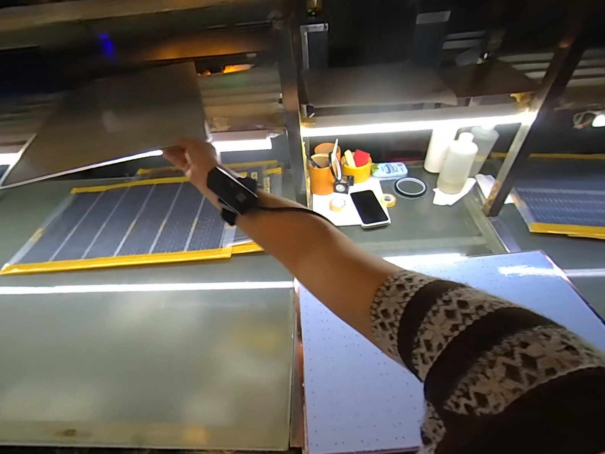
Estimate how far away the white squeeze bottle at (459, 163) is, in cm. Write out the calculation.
Opposite edges: (468, 132), (447, 193)
True size parallel to the image plane ≈ 18.5 cm
Size in the image = √((468 − 447)² + (193 − 132)²) = 65 px
Focal length ≈ 280 px
Depth = focal length × true size / size in the image = 280 × 18.5 / 65 = 79.7 cm
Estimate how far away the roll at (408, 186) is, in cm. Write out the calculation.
Opposite edges: (394, 187), (427, 187)
True size parallel to the image plane ≈ 10.0 cm
Size in the image = 427 − 394 = 33 px
Depth = focal length × true size / size in the image = 280 × 10.0 / 33 = 84.8 cm
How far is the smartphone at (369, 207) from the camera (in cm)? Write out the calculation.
Opposite edges: (363, 190), (377, 226)
True size parallel to the image plane ≈ 11.0 cm
Size in the image = √((377 − 363)² + (226 − 190)²) = 39 px
Depth = focal length × true size / size in the image = 280 × 11.0 / 39 = 79.0 cm
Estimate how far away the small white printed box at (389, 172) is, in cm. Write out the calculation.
Opposite edges: (372, 172), (408, 170)
True size parallel to the image plane ≈ 11.7 cm
Size in the image = √((408 − 372)² + (172 − 170)²) = 36 px
Depth = focal length × true size / size in the image = 280 × 11.7 / 36 = 91.0 cm
